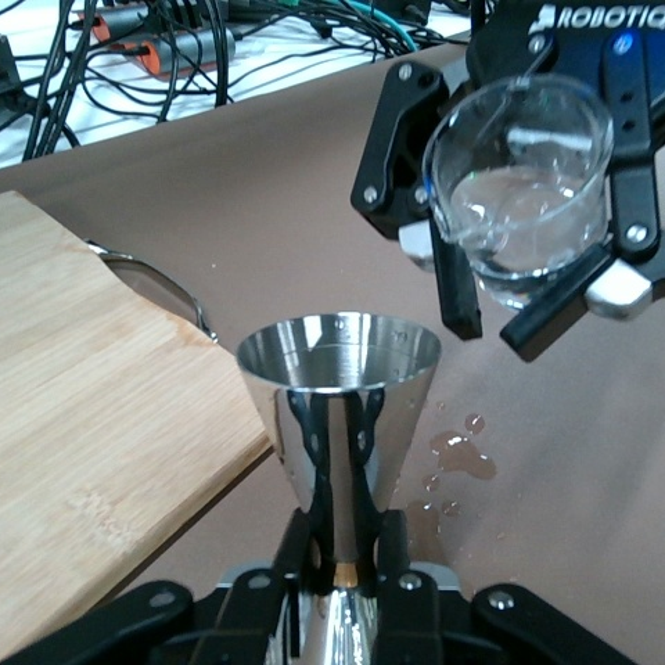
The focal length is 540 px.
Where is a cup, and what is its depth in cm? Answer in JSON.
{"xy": [517, 160], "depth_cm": 15.2}
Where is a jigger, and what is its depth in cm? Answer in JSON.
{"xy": [351, 453], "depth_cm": 11.4}
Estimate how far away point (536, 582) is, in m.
0.24
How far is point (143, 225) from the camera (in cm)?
35.7
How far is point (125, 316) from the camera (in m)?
0.28
